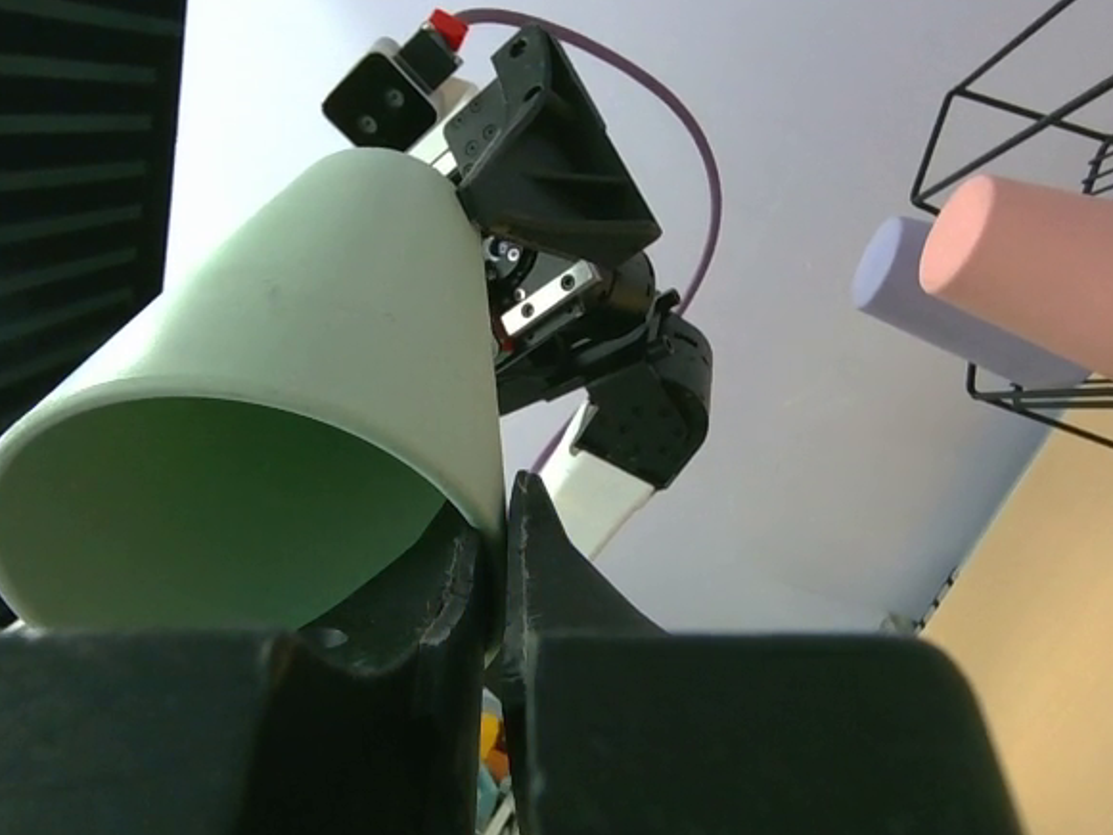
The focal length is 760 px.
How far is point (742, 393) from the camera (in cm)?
76.4
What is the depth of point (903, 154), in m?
0.65
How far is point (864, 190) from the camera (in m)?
0.67
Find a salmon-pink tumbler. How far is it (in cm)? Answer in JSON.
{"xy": [1039, 261], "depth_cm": 33.6}
